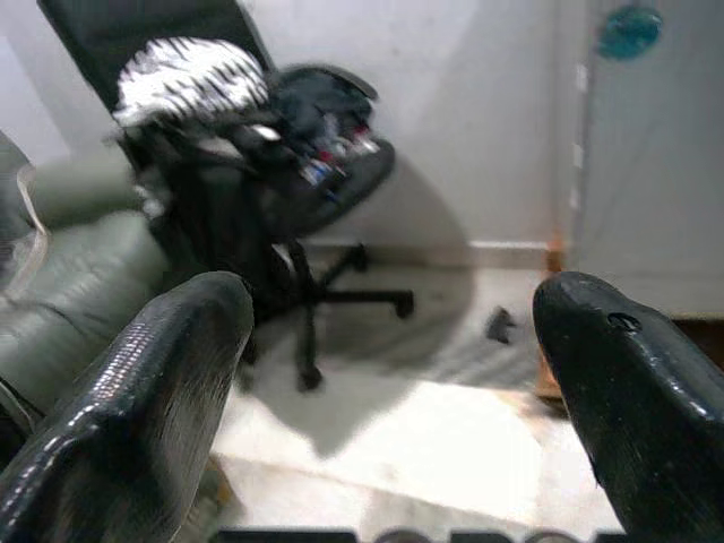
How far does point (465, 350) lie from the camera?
44.52 inches

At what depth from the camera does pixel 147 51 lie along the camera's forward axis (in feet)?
3.17

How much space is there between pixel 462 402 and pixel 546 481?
231mm

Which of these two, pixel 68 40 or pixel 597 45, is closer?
pixel 597 45

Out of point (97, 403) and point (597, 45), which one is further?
point (597, 45)

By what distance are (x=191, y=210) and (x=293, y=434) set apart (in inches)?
20.64

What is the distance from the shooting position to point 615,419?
0.241 ft

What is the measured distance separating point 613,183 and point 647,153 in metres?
0.06

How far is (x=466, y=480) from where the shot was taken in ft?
2.82

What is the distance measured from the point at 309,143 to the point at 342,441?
0.64 metres

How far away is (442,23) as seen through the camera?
105.8cm

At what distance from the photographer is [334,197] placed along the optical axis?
0.94 meters

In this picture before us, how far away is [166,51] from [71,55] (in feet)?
0.64

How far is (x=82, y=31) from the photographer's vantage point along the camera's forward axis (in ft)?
3.03

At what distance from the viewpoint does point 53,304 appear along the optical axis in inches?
35.49

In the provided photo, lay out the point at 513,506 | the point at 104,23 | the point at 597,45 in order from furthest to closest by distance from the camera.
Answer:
1. the point at 104,23
2. the point at 513,506
3. the point at 597,45

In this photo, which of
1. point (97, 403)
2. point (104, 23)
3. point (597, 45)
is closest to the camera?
point (97, 403)

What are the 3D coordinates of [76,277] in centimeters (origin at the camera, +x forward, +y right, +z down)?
(95.4, -60.8, 1.4)

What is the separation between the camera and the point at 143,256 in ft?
3.34

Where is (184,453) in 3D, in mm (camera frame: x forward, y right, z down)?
(70, -28, 28)

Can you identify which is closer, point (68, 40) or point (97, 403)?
point (97, 403)

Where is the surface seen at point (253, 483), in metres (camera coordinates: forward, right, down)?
(0.934, -0.231, 0.433)

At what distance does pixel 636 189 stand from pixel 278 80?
0.76 meters
